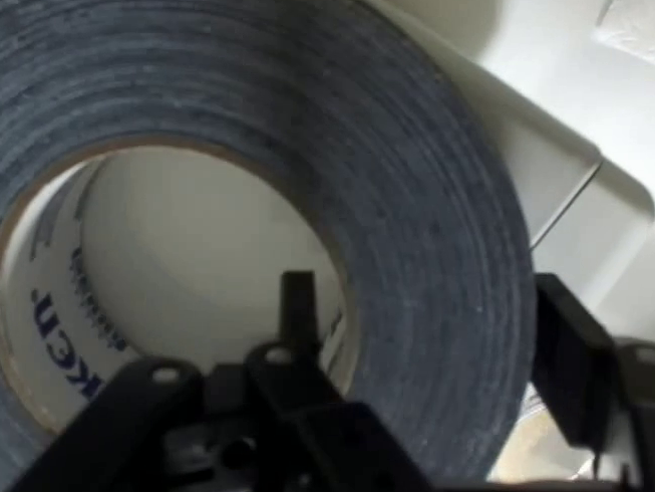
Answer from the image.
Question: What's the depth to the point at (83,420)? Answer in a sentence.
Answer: The scene depth at the point at (83,420) is 4.1 inches.

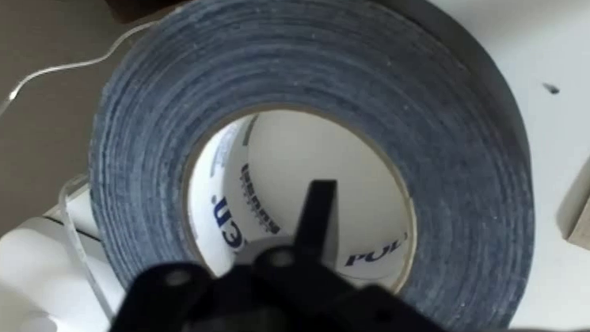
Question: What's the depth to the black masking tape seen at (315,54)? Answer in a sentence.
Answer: The scene depth at the black masking tape seen at (315,54) is 6.8 inches.

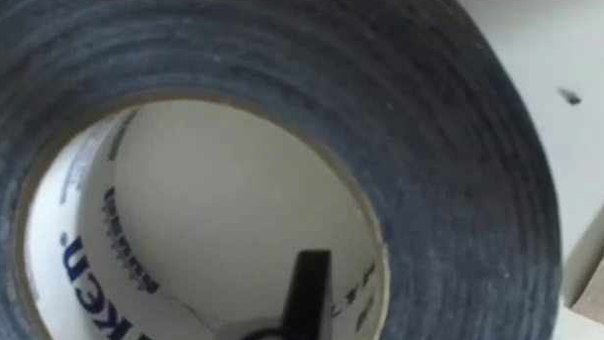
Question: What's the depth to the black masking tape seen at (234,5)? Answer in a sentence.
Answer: The scene depth at the black masking tape seen at (234,5) is 5.5 inches.

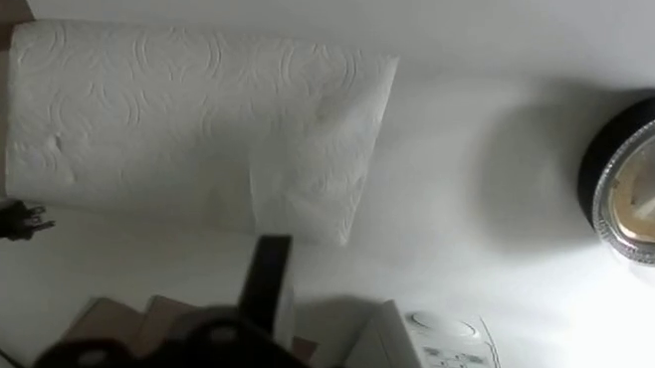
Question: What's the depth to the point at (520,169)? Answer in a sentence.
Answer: The scene depth at the point at (520,169) is 25.4 inches.

